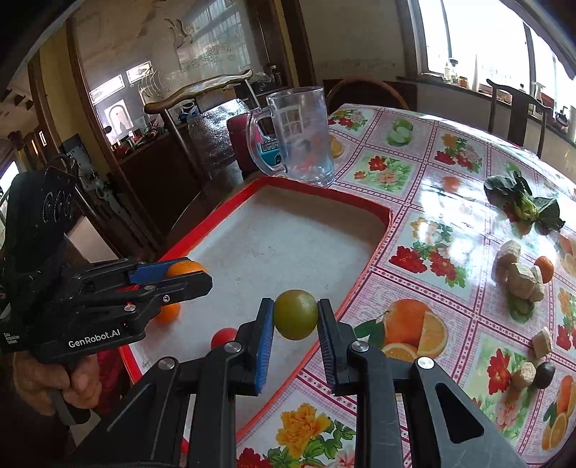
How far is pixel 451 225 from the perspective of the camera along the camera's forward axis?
22.8 centimetres

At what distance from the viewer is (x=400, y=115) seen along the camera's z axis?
1.212 feet

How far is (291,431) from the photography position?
12.5cm

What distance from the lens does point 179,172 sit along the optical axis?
1032 mm

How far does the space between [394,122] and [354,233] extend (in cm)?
30.5

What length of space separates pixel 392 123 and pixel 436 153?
11.8 cm

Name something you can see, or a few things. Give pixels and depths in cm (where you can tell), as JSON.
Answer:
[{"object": "dark fruit", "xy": [544, 374]}, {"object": "red fruit", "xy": [222, 337]}, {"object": "green round fruit", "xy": [295, 314], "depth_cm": 11.0}]

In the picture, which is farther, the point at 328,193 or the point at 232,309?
the point at 328,193

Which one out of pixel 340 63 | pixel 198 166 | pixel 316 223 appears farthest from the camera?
pixel 340 63

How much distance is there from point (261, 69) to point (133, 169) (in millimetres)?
1072

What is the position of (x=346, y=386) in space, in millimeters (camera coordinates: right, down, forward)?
(19, 49, 66)

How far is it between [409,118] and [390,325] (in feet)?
1.369

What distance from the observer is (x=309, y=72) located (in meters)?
1.314

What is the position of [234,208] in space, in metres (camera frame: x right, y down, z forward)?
(-0.085, -0.056, 0.307)

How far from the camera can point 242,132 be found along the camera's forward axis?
0.425 metres

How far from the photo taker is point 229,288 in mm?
230

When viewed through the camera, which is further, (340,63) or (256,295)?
(340,63)

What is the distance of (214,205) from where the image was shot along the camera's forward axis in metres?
0.423
